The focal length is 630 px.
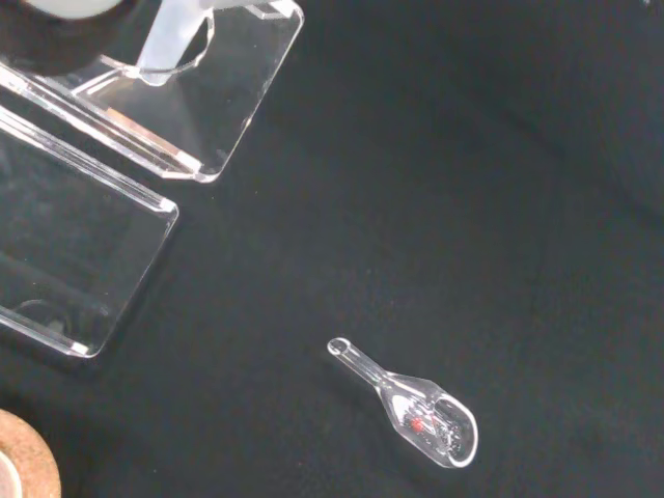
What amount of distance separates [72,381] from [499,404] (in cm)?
26.3

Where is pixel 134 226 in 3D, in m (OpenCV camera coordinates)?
(-0.109, -0.013, 0.344)

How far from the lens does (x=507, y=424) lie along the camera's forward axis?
16.37 inches

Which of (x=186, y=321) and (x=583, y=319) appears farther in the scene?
(x=583, y=319)

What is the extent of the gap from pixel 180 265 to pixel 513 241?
255 millimetres

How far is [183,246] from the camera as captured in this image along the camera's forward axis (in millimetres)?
354

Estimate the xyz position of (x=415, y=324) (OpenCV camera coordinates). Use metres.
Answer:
(0.052, 0.048, 0.410)

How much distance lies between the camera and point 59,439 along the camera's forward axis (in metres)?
0.29

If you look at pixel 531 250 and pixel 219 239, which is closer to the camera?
pixel 219 239

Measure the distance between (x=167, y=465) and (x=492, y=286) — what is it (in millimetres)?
252

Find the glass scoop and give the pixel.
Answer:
(409, 405)

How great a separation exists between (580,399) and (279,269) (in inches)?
9.47

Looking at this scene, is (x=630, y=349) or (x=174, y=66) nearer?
(x=174, y=66)

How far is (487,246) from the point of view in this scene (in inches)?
18.27

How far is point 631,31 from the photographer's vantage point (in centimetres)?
67.4

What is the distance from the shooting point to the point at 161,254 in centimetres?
34.6

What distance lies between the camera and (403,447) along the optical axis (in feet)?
1.23

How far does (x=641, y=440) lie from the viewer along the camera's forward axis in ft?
1.54
